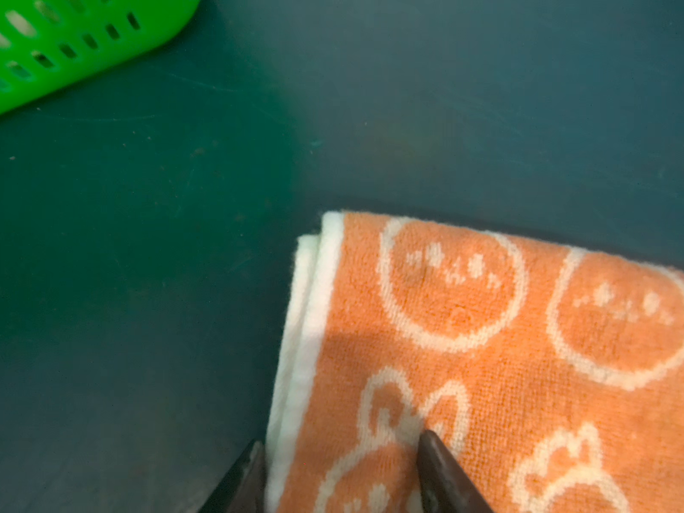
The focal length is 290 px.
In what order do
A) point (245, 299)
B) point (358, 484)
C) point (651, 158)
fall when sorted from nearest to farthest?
point (358, 484) → point (245, 299) → point (651, 158)

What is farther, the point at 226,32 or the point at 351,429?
the point at 226,32

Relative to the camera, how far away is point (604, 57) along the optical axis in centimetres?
13.3

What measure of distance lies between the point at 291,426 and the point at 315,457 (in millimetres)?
10

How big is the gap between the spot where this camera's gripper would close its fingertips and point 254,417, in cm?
2.9

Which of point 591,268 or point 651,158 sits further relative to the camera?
point 651,158

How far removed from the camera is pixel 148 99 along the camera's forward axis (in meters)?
0.11

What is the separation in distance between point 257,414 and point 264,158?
0.279 ft

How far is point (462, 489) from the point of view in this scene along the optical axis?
2.56 inches

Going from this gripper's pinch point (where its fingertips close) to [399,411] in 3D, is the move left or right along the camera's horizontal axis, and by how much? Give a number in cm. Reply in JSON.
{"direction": "right", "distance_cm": 1.7}

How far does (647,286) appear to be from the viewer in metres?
0.09

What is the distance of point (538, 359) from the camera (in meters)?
0.09

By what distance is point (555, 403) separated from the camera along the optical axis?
83mm

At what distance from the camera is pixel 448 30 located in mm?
128

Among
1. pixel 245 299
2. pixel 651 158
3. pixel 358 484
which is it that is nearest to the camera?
pixel 358 484

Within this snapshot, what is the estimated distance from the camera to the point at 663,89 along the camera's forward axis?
0.437 feet

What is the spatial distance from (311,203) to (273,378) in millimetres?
60

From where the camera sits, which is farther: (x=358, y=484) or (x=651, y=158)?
(x=651, y=158)

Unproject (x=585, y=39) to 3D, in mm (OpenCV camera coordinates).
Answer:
(109, -91, 134)

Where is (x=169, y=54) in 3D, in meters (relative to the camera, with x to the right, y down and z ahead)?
(-0.066, -0.072, 0.114)

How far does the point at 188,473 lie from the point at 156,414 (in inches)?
0.80

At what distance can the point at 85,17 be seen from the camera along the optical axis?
0.294ft

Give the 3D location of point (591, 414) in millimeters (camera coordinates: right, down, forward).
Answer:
(76, 45, 84)

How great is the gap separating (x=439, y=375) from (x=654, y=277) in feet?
0.25

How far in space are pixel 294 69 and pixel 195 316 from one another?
0.10 metres

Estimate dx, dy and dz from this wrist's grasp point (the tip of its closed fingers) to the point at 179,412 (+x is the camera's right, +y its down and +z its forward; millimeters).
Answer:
(-53, -8, 0)
